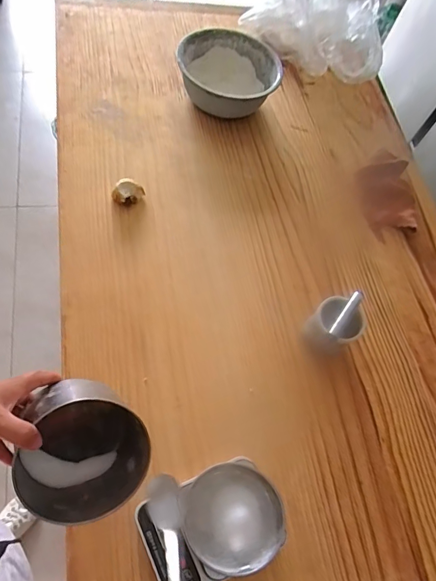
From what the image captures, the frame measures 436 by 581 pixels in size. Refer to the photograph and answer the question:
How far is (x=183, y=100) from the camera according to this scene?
895mm

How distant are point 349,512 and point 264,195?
56.7 centimetres

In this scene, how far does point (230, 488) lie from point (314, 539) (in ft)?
0.508

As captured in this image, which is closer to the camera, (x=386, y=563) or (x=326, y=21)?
(x=386, y=563)

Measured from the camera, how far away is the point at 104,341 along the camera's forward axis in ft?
2.013

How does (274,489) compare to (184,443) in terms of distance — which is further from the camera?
(184,443)

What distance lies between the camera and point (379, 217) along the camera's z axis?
0.812m

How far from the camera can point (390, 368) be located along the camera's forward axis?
69.6 centimetres

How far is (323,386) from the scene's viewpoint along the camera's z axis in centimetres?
64.9

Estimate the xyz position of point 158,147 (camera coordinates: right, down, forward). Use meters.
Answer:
(-0.120, -0.279, 0.835)

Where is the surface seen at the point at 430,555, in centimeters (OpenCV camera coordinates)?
(30.0, 37.5, 55.8)

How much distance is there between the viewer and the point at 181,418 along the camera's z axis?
1.913 ft

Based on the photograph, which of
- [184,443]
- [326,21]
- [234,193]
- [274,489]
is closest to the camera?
[274,489]

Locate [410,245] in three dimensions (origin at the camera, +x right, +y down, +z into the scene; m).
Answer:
(0.358, -0.079, 0.806)

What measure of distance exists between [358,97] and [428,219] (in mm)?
343

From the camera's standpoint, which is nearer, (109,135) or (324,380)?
(324,380)

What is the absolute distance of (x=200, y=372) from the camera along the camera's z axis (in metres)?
0.628

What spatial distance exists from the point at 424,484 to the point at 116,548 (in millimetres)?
459

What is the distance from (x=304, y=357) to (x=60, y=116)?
65.5cm

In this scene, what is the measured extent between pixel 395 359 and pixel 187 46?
73.1cm

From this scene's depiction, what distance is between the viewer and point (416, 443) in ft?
2.091

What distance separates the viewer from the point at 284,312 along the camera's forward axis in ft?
2.336

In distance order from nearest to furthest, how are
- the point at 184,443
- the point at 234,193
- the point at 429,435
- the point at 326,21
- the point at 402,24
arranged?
the point at 184,443 → the point at 429,435 → the point at 234,193 → the point at 326,21 → the point at 402,24
